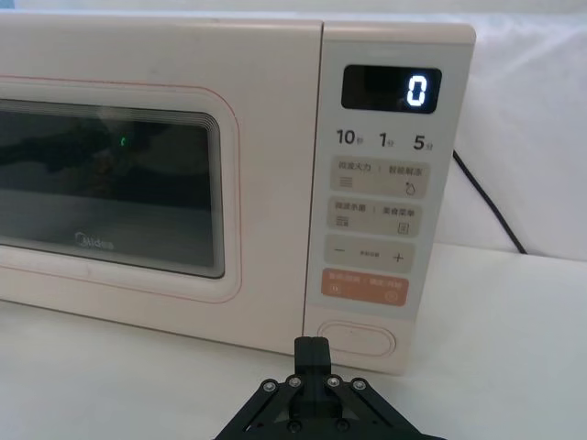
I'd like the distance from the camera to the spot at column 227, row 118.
222 millimetres.
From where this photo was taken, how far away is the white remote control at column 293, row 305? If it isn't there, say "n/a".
n/a
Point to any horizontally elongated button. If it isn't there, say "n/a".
column 355, row 337
